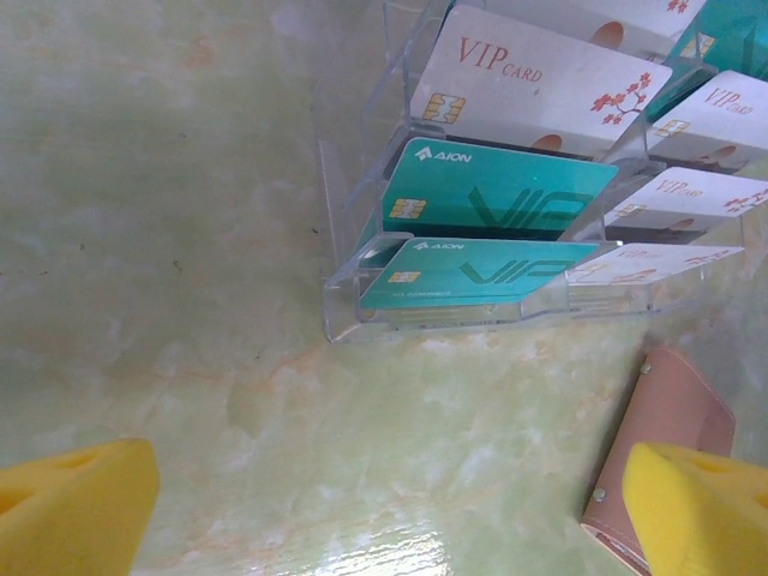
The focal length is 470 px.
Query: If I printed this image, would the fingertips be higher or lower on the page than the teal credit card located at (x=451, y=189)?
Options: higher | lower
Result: lower
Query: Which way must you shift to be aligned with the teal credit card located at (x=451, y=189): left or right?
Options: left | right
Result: right
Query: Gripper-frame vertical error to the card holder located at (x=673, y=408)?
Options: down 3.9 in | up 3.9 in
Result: down 3.9 in
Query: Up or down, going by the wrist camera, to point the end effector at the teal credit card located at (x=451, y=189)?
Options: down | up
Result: up
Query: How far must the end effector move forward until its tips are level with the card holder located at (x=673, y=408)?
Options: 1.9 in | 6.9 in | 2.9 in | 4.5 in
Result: 4.5 in
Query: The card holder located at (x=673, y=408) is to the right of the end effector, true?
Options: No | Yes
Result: Yes
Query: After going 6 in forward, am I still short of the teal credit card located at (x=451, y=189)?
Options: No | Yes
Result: No
